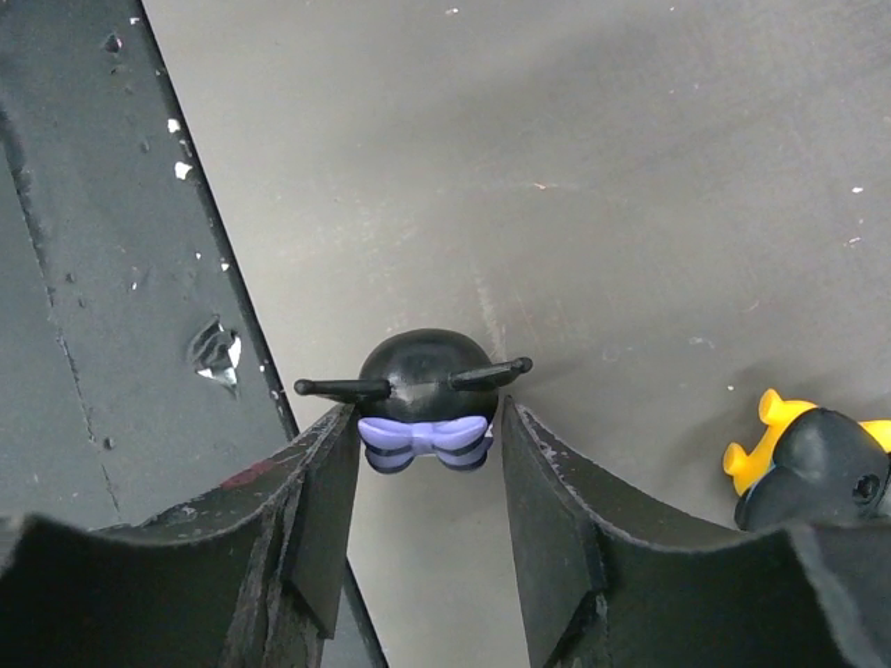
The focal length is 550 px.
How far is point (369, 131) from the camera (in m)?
0.185
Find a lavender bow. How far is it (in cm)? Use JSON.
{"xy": [460, 441], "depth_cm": 12.5}
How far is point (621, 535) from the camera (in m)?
0.065
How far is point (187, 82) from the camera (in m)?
0.194
